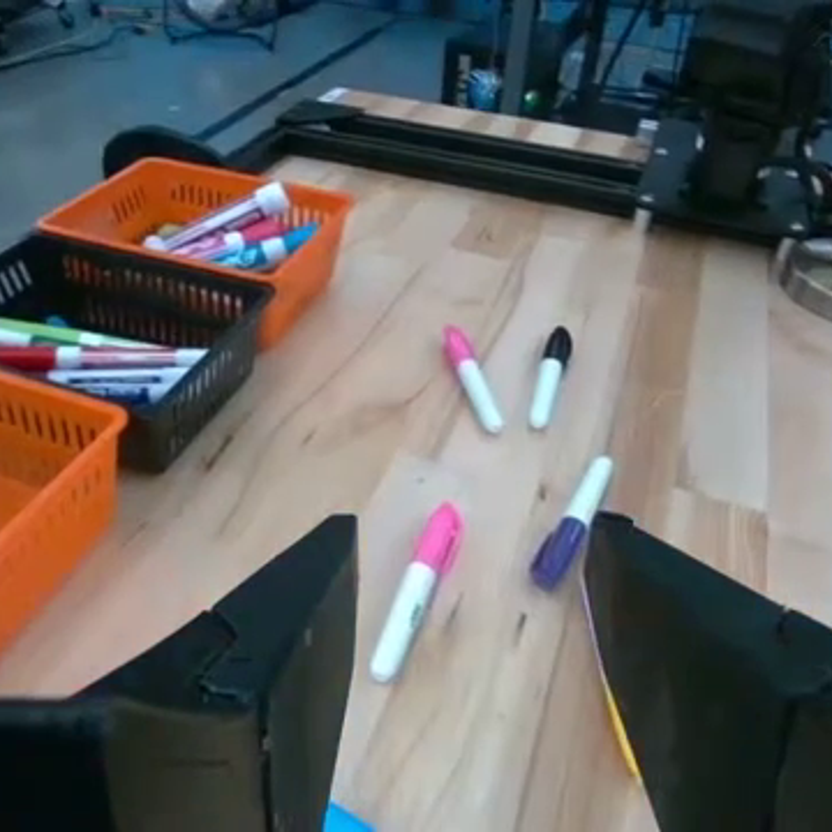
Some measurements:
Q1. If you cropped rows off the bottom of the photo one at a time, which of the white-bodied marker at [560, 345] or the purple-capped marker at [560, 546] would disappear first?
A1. the purple-capped marker

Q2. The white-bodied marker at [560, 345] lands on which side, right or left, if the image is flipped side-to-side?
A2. left

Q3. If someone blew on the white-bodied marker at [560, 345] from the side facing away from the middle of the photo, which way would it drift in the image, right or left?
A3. left

